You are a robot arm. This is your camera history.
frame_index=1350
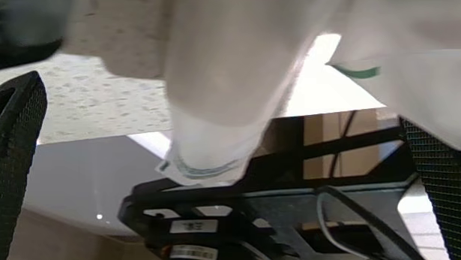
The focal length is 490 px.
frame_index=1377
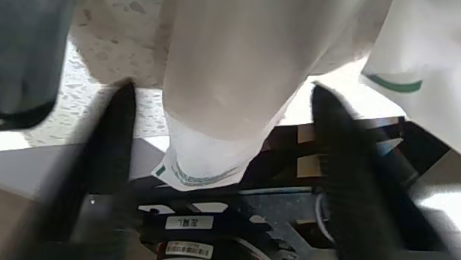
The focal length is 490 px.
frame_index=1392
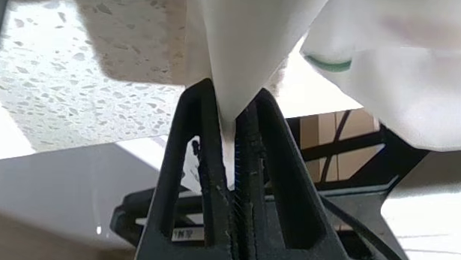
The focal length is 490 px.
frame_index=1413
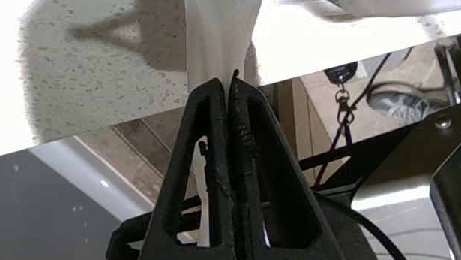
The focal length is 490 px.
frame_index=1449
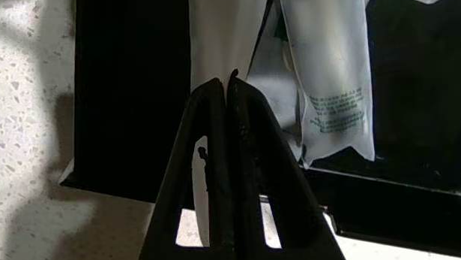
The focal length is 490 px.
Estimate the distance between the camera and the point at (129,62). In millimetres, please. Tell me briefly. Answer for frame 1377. 137 millimeters, roughly.
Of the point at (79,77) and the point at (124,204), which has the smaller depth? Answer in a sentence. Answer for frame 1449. The point at (79,77) is closer.
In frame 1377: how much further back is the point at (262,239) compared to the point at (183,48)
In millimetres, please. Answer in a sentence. The point at (262,239) is 280 millimeters farther back.
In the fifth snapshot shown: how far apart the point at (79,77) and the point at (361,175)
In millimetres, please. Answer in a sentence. The distance is about 152 millimeters.
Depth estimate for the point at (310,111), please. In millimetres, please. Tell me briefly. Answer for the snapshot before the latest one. Looks like 1315 millimeters.
